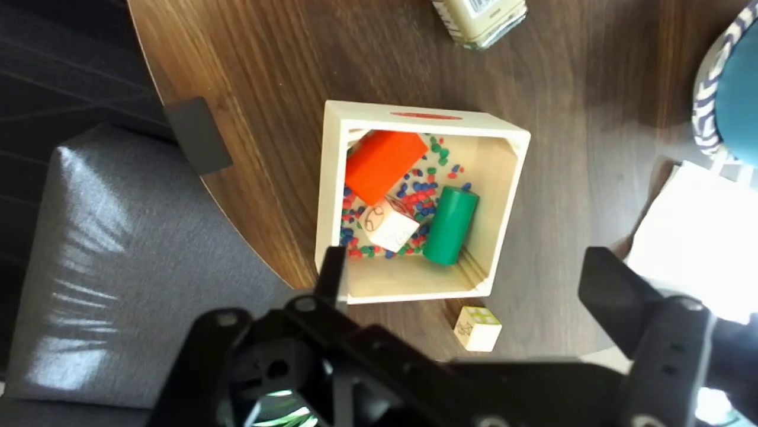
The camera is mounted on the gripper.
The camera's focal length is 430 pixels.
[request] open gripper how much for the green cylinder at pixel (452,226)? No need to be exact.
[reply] 3 cm.
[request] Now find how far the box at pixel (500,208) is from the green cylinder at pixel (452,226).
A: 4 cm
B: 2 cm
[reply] A: 4 cm
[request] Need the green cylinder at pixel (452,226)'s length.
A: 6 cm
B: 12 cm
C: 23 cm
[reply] A: 6 cm
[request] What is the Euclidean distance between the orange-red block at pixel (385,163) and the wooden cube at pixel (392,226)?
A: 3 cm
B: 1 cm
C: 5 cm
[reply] C: 5 cm
